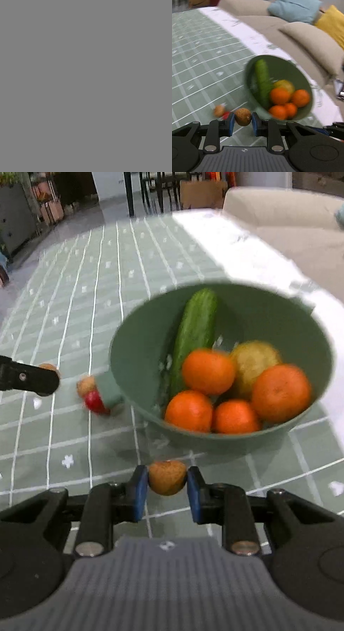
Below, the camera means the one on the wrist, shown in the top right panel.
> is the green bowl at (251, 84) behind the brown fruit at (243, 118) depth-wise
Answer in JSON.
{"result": true}
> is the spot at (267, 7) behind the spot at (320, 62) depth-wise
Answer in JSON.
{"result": true}
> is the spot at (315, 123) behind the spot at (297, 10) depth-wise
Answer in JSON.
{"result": false}
